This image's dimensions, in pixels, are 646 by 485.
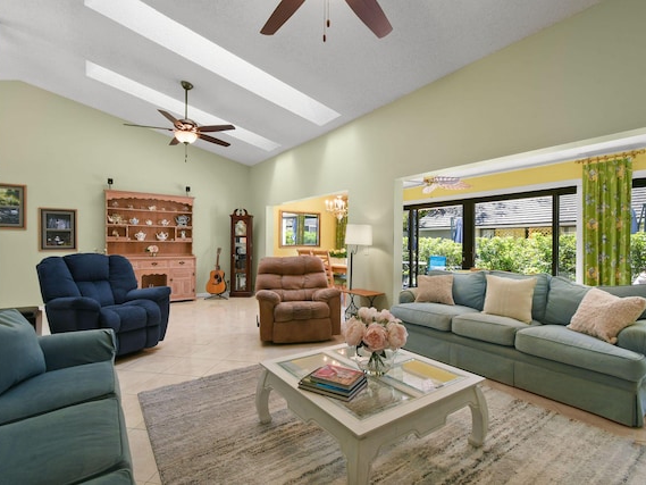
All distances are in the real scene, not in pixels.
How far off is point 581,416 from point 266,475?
7.26 feet

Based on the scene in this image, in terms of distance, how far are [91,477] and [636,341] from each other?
3132 mm

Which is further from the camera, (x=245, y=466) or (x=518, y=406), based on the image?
(x=518, y=406)

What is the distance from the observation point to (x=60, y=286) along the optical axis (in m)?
3.17

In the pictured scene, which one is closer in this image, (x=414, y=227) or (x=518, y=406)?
(x=518, y=406)

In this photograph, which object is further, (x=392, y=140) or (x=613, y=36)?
(x=392, y=140)

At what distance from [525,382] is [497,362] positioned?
23 cm

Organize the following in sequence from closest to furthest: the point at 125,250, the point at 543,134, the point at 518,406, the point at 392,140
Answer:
the point at 518,406
the point at 543,134
the point at 392,140
the point at 125,250

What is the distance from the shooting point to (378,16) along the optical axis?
2.01m

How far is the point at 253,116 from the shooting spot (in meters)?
5.07

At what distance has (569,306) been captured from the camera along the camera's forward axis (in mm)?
2920

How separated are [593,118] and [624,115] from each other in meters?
0.19

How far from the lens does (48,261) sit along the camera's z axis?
322 cm

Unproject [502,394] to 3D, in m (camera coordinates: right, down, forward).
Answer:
(1.44, 1.22, 2.64)

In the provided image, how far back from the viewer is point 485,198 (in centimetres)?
623

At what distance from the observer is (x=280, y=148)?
6201 mm

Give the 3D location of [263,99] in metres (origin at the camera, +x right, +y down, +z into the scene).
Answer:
(-0.82, -1.97, 4.49)

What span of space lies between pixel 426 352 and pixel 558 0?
3.22 meters

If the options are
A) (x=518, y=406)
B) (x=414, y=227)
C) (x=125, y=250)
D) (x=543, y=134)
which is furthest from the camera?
(x=414, y=227)

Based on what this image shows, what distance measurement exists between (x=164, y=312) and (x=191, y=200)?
3.47 metres

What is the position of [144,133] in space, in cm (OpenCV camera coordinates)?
(-350, -213, 636)

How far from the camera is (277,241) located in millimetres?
7798

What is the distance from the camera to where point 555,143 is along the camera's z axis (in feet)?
9.28
